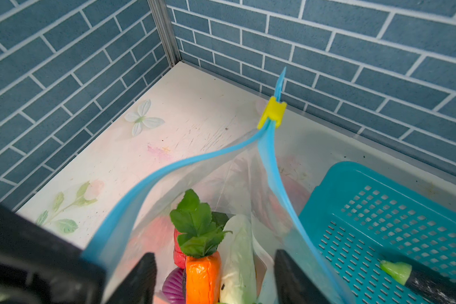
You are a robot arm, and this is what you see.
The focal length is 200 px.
Question: Straight-line check: does the eggplant at (412, 274) lie within 20 cm of the fingertips?
Answer: No.

Question: Is the gripper to the right or left of the basket at (366, 219) in the image?
Answer: Left.

Question: On the screen, to get to the eggplant at (412, 274), which vertical direction does the basket at (366, 219) need to take?
Answer: Down.

